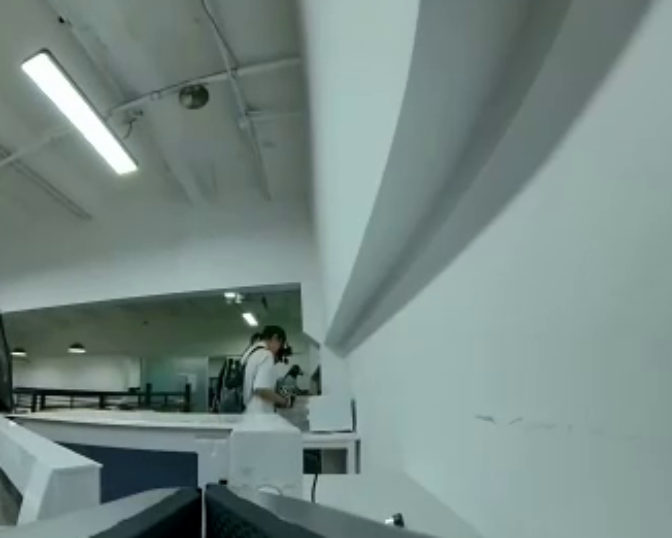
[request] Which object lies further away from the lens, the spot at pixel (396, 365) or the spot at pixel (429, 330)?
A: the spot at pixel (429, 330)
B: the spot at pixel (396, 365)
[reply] B
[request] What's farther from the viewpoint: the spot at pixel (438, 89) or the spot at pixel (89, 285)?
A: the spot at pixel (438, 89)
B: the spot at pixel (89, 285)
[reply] B
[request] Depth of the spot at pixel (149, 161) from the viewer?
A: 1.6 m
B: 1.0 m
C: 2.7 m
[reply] C
